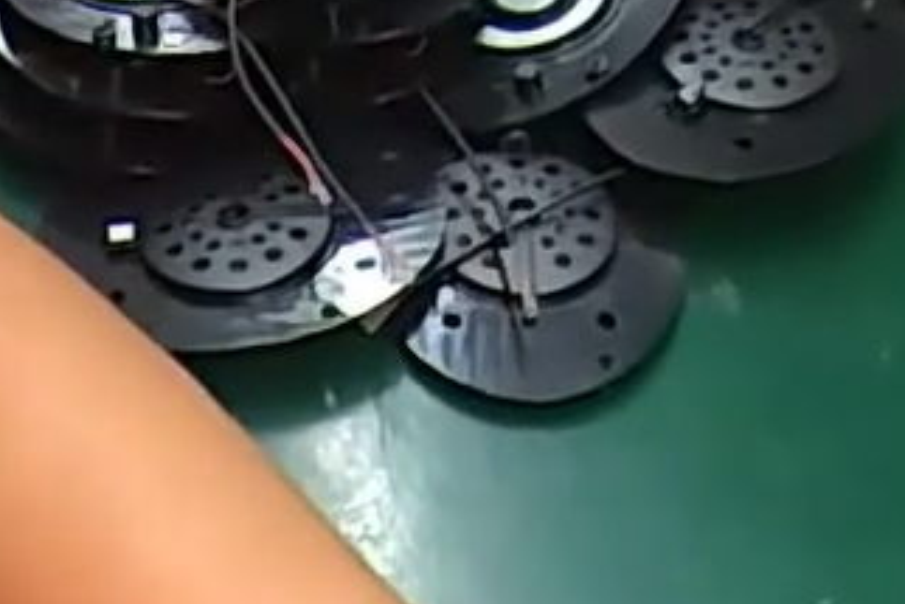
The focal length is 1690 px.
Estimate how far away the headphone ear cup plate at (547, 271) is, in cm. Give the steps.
Endpoints: (415, 304), (684, 302)
True span ≈ 5.7 cm
Apparent span = √((684 - 415)² + (304 - 302)²) = 269 px
Distance from the camera = focal length × true span / apparent span = 1690 × 5.7 / 269 = 35.8 cm
